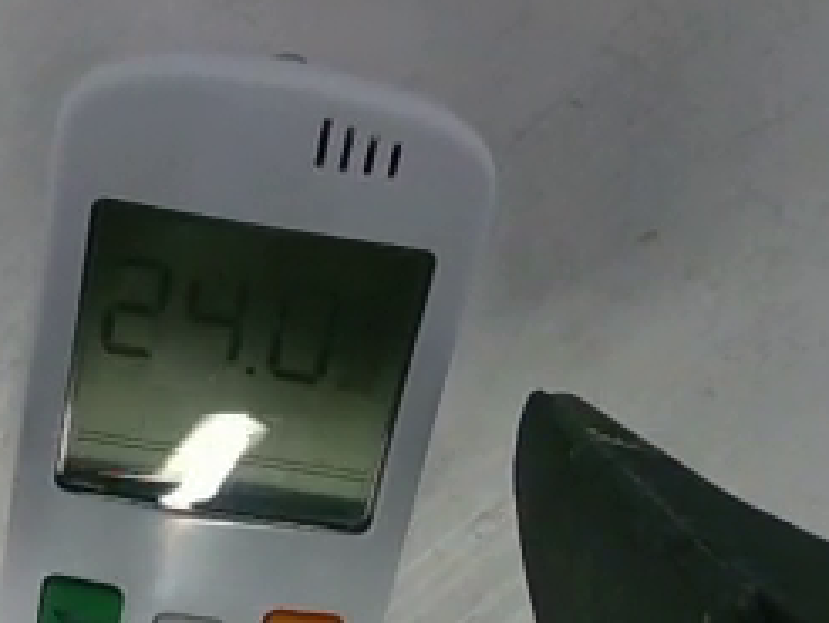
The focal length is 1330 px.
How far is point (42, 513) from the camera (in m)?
0.152
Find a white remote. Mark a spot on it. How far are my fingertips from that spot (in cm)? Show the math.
Where the fingertips would meet: pixel (219, 415), depth ≈ 14.9 cm
White remote: pixel (271, 227), depth ≈ 13.8 cm
Forward = object depth − fingertip depth = 13.8 − 14.9 = -1.1 cm
Right of the fingertips ≈ 0.6 cm
Down from the fingertips ≈ -2.1 cm
Distance = √(forward² + right² + down²) = √((-1.1)² + 0.6² + (-2.1)²) = 2.4 cm
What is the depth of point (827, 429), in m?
0.173
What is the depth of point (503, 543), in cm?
17.9
